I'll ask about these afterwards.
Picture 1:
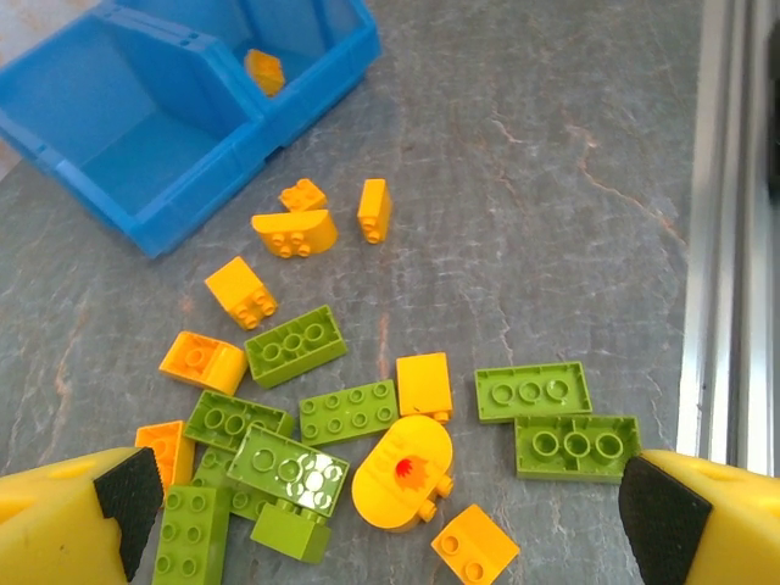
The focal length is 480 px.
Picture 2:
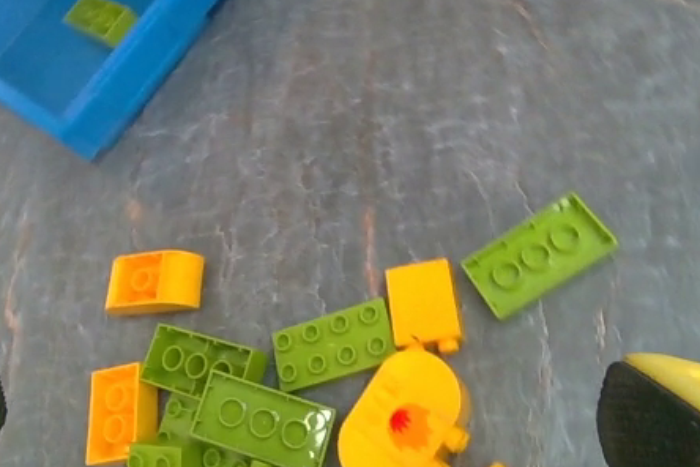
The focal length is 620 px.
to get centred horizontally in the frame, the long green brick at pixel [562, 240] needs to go left.
